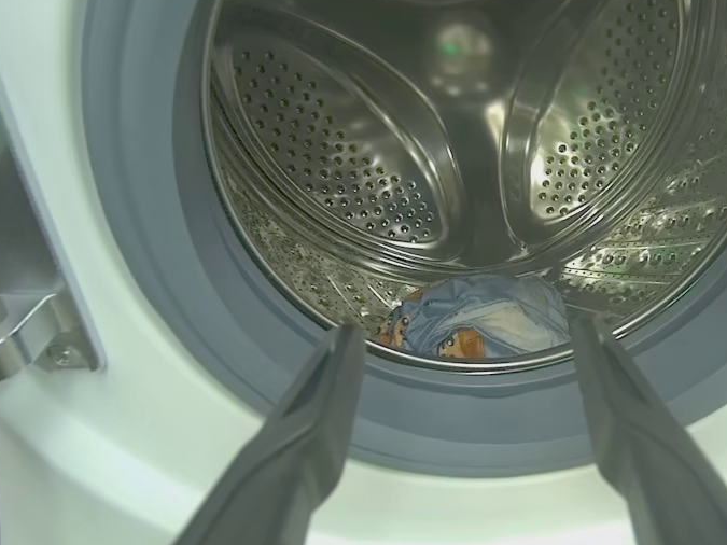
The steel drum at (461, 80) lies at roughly 19 inches from the camera.
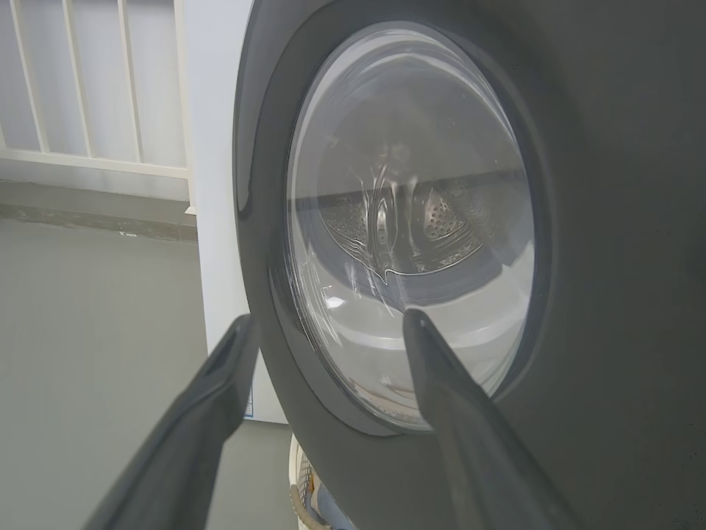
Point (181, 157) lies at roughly 48 inches from the camera.
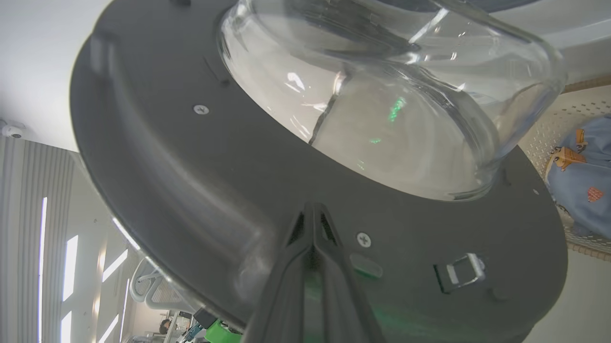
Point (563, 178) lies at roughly 15 inches from the camera.
